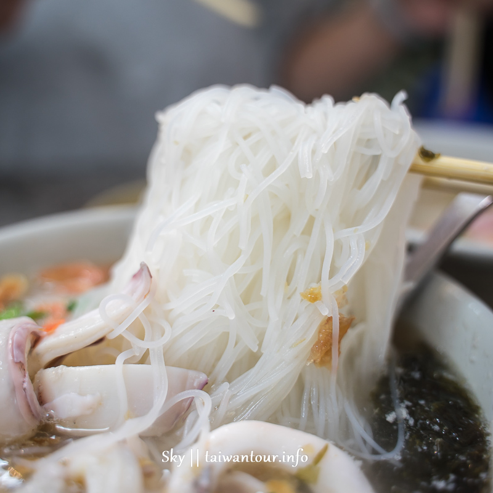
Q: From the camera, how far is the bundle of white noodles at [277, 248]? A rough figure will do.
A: Close to 150 mm.
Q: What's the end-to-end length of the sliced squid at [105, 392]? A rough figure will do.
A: I make the sliced squid at [105, 392] about 42 mm.
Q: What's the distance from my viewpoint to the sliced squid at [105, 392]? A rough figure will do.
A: 135 mm from the camera.
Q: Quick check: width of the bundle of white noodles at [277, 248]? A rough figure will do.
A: I'd estimate 75 mm.
